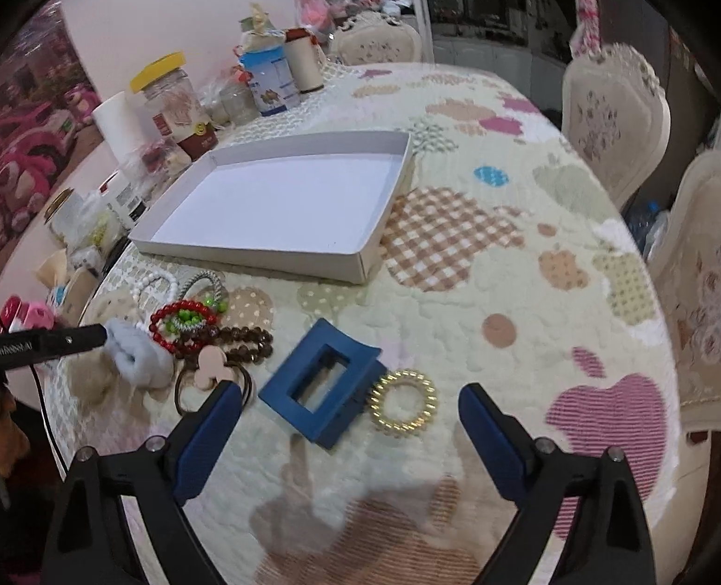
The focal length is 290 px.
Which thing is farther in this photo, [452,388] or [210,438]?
[452,388]

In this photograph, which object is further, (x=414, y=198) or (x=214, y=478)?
(x=414, y=198)

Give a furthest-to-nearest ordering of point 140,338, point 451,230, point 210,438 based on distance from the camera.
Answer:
1. point 451,230
2. point 140,338
3. point 210,438

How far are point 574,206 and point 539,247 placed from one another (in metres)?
0.099

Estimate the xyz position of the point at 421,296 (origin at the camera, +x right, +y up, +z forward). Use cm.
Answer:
(4.4, -0.3, 20.5)

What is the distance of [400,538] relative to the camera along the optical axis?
0.114 meters

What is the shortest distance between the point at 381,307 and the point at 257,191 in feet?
0.775

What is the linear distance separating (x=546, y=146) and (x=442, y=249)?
0.959ft

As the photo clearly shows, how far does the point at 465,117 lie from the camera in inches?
15.20

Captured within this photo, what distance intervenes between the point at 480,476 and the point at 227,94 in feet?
2.605

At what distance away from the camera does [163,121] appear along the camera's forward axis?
396mm

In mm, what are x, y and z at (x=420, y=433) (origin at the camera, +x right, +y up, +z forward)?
(36, -82, 150)

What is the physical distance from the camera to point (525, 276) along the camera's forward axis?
0.200 m

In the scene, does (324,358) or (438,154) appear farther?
(438,154)

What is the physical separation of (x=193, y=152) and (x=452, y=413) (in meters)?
0.639

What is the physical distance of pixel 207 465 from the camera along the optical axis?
0.234ft

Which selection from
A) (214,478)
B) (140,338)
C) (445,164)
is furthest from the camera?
(445,164)

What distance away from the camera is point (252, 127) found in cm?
51.5

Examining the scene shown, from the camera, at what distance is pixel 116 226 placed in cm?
34.2

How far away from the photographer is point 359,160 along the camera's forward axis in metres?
0.327

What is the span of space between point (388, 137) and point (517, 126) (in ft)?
0.807

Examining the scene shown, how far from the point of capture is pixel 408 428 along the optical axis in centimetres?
15.2

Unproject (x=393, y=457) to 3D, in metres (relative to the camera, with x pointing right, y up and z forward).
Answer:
(0.020, -0.095, 0.144)
